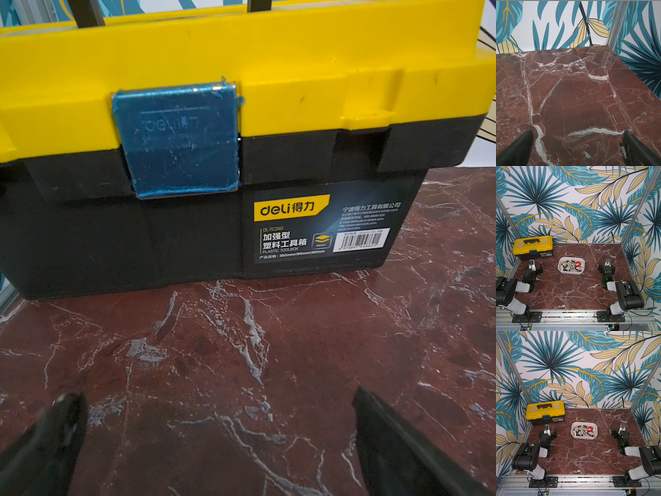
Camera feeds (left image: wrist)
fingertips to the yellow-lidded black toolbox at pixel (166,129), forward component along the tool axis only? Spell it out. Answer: ten centimetres
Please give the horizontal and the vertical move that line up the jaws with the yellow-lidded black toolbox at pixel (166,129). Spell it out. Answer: three centimetres left, seven centimetres up
